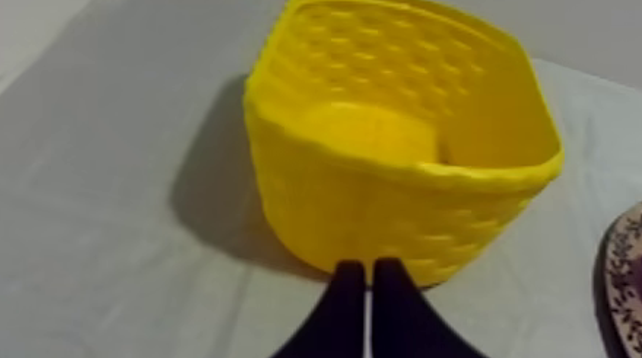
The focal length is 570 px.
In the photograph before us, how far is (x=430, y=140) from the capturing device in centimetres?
49.7

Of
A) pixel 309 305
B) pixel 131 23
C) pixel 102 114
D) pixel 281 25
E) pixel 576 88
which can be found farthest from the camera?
pixel 576 88

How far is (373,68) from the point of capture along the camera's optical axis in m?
0.495

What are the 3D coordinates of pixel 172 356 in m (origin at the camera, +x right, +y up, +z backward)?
(-0.084, -0.100, -0.301)

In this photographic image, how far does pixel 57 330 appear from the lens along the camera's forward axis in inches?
11.70

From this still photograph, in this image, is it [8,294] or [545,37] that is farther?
[545,37]

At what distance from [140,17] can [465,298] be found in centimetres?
45.9

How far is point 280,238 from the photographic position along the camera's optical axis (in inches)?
14.25

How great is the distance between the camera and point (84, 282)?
32.7cm

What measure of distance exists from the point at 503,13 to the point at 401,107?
250mm

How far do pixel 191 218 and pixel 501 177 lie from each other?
0.210 meters

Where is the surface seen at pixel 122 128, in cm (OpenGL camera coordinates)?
(-16.3, 4.1, -44.5)

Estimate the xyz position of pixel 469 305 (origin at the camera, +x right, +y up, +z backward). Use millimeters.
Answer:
(98, -85, -363)

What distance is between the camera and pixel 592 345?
34.7 centimetres

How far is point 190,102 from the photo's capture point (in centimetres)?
48.8

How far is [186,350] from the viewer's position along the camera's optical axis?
12.06 inches

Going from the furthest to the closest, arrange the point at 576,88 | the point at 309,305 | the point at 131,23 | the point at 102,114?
the point at 576,88 → the point at 131,23 → the point at 102,114 → the point at 309,305

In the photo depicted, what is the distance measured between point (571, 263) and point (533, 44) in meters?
0.362

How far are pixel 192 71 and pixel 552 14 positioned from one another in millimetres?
438

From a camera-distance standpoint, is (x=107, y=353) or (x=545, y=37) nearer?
(x=107, y=353)

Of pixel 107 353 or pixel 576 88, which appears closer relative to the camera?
pixel 107 353

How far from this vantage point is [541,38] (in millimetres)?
663

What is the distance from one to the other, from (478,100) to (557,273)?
16.2 centimetres
